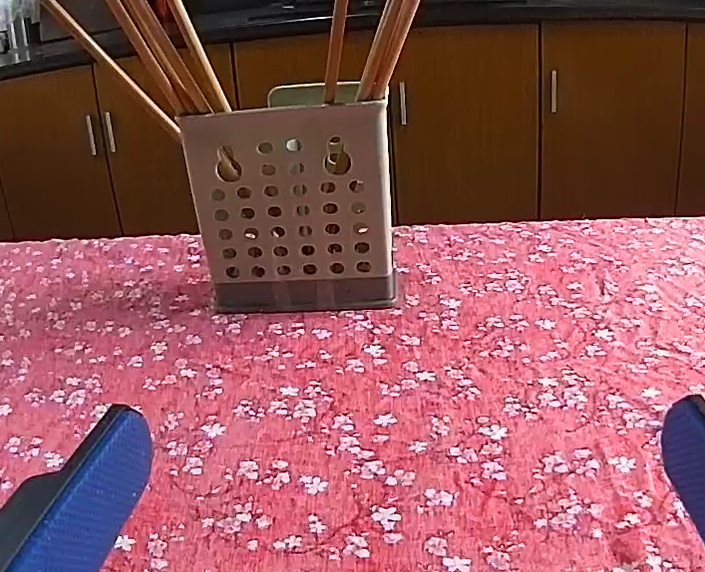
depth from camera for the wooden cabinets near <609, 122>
~1.441m
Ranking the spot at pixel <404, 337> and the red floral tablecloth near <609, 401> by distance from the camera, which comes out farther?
the spot at pixel <404, 337>
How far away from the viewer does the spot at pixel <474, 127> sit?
~1.463m
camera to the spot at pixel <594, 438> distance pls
~0.283m
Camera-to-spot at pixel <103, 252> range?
~0.535m
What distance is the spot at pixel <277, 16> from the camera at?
~1.416m
